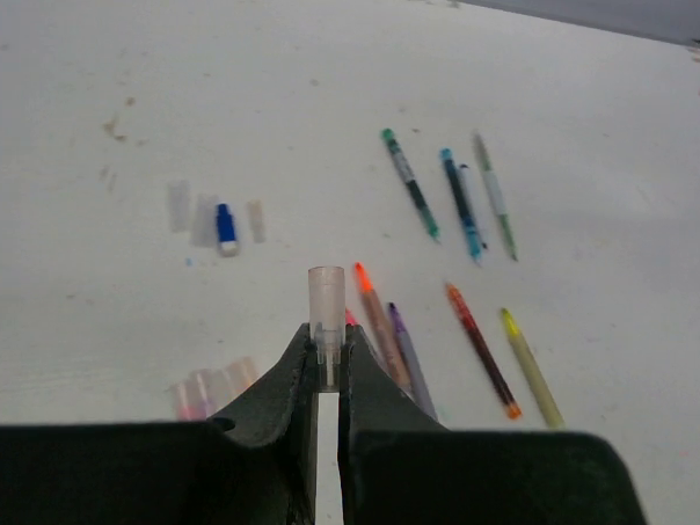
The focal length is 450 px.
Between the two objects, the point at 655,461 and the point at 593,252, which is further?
the point at 593,252

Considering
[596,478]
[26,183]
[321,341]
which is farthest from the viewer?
[26,183]

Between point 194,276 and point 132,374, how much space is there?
7.7 cm

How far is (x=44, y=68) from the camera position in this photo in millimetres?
363

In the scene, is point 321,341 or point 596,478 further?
point 321,341

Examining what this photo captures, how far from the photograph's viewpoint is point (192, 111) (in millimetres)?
383

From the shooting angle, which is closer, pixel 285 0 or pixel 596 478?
pixel 596 478

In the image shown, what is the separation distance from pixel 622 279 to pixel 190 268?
396 mm

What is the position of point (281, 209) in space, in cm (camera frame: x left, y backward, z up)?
(5.6, -36.7, 4.3)

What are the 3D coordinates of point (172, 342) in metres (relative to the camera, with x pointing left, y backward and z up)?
(0.119, -0.306, -0.054)

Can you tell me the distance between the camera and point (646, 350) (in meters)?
0.405

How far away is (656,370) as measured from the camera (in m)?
0.399

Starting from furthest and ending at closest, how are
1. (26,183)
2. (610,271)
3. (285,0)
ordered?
(285,0) → (610,271) → (26,183)

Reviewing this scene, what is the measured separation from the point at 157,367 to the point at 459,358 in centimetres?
22.0

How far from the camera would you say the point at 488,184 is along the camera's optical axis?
0.433m

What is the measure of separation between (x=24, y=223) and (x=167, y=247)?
94 mm

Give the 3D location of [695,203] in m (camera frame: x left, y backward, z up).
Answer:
(-0.402, -0.508, 0.069)

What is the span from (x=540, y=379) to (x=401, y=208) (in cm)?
18.3

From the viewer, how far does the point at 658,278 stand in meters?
0.445

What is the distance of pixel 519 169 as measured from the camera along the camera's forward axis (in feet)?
1.495

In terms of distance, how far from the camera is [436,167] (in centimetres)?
42.7

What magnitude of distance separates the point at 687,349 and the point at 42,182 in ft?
1.865

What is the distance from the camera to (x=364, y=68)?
0.456 metres
